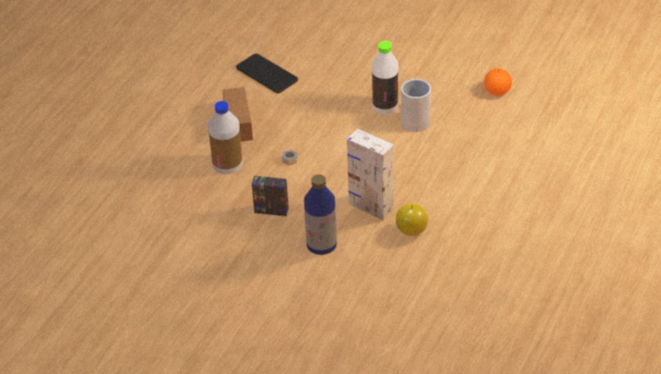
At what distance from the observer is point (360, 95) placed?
3.46 metres

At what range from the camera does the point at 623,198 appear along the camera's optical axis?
125.08 inches

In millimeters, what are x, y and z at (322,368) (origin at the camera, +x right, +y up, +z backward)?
(-16, -355, -2853)

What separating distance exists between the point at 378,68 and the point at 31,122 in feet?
2.71

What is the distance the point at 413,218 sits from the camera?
306.7cm

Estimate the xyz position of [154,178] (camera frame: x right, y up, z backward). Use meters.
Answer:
(-0.394, 0.020, -3.269)

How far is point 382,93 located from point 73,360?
0.97 meters

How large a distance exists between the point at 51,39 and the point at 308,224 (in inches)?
39.71

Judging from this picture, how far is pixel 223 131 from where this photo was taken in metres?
3.19

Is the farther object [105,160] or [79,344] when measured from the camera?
[105,160]

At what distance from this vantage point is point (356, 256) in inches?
120.94

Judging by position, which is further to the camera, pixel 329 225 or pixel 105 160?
pixel 105 160

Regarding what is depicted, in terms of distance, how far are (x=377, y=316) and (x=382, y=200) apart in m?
0.28

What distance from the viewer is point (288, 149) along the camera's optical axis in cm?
332.5

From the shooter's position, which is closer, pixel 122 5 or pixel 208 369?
pixel 208 369

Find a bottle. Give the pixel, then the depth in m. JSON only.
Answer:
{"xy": [320, 217], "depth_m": 3.003}

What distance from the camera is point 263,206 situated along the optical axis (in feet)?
10.35

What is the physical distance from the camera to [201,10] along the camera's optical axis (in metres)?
3.73
